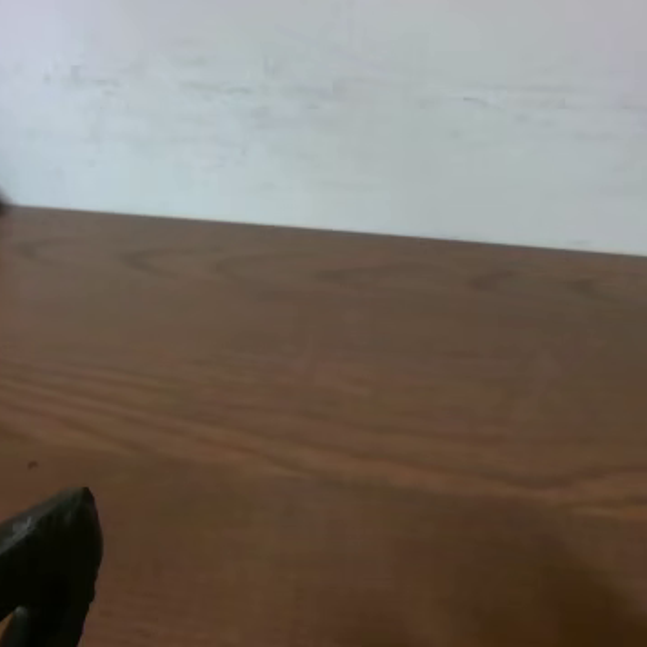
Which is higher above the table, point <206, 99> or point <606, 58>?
point <606, 58>
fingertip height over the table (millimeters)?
168
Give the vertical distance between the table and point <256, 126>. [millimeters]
107
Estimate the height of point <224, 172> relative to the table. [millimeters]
58
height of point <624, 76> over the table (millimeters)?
170
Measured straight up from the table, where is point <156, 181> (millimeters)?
43
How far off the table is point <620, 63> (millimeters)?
181
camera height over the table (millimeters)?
247
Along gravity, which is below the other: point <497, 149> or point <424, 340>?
point <424, 340>
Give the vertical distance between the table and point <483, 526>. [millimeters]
0
